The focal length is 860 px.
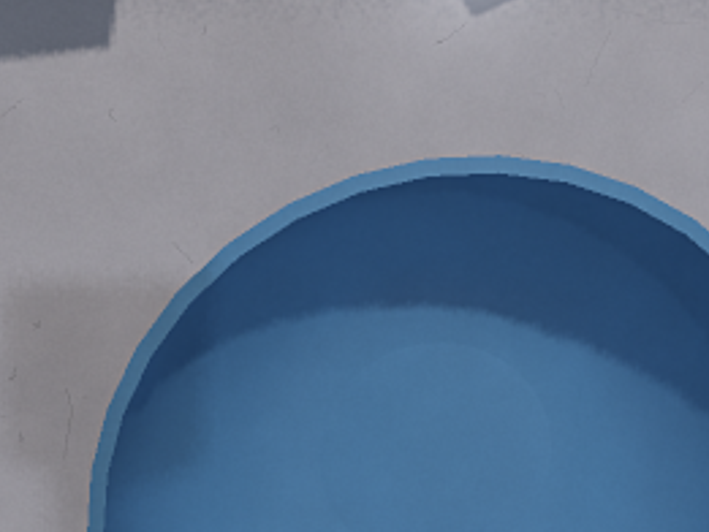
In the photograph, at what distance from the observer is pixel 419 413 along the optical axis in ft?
0.672

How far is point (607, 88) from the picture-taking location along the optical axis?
7.88 inches

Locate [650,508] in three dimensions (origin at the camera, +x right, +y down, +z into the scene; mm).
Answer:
(71, 58, 200)

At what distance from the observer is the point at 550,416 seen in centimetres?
20.6

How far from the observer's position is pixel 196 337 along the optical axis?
173 mm

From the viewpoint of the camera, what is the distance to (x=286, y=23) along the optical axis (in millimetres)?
195

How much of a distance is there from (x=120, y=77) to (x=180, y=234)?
0.036 m

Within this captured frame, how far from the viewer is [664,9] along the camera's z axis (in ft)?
0.651

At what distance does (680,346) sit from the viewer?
186 mm

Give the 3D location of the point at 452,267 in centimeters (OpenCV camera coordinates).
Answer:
(2.2, 0.1, 19.3)

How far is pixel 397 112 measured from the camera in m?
0.199
